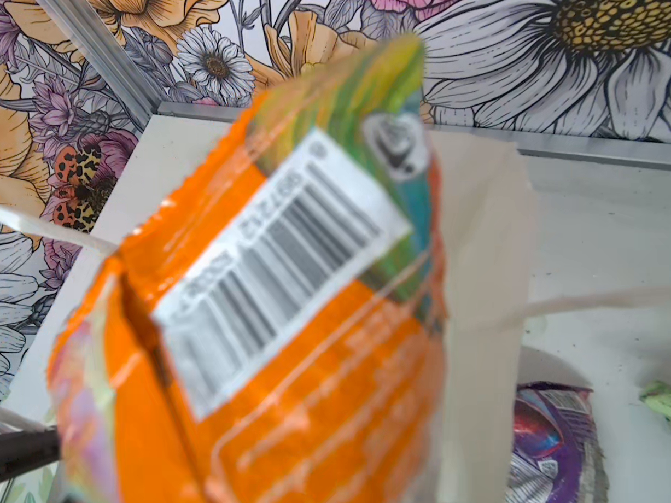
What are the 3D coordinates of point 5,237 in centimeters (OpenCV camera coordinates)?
(-48.7, -2.1, 45.3)

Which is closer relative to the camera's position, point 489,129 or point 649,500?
point 649,500

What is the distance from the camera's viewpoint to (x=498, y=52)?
39.7 centimetres

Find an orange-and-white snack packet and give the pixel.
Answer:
[282,341]

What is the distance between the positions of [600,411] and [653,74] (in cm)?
27.0

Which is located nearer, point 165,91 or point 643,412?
point 643,412

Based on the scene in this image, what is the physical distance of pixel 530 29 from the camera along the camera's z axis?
37.1 centimetres

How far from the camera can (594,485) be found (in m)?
0.292

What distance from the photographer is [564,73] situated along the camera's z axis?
0.402 meters

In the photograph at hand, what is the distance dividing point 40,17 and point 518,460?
2.358 ft

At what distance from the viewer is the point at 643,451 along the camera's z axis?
33.2 cm

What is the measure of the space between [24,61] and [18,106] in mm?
59

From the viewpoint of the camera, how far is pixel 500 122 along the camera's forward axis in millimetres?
473

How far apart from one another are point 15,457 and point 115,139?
62.5 centimetres

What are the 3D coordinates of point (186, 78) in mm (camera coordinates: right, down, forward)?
(-246, -265, 569)

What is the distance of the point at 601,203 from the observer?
0.411m

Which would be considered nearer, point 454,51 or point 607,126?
point 454,51

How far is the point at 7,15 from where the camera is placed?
1.344 ft
